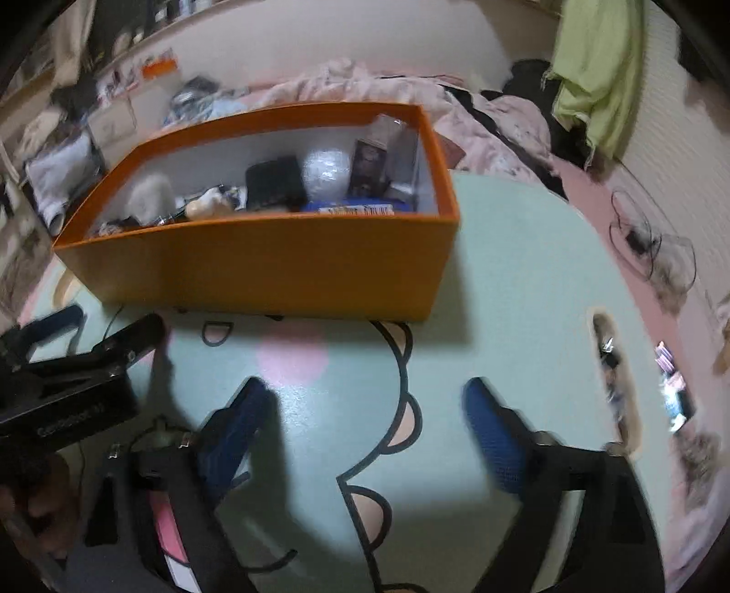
- How far away from the viewer does the surface at [252, 358] sit?
[1] 9.5 inches
[2] 5.0 inches
[3] 1.4 inches
[4] 2.7 inches
- 2
- How far apart are the surface at [550, 357] and the surface at [391, 546] in real space, point to point?
[1] 14.9 inches
[2] 8.4 inches
[3] 4.7 inches
- 3
- The surface at [475, 146] is how far from the camera?
[1] 23.9 inches
[2] 15.4 inches
- 2
- depth of the surface at [550, 357]
[1] 9.9 inches
[2] 2.4 inches
[3] 4.9 inches
[4] 1.2 inches
- 3
- distance from camera to the surface at [325, 229]?
[1] 1.9 inches
[2] 3.6 inches
- 2
